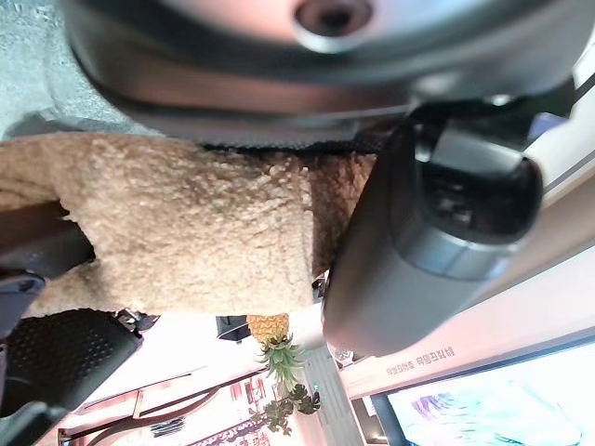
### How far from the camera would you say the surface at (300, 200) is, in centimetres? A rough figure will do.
8 cm

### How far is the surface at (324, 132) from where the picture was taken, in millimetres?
62 mm

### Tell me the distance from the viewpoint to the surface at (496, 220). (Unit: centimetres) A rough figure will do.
6 cm

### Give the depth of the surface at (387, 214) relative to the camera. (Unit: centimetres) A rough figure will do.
6 cm

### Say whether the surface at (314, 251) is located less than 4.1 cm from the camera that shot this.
no

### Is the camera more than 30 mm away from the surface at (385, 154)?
yes

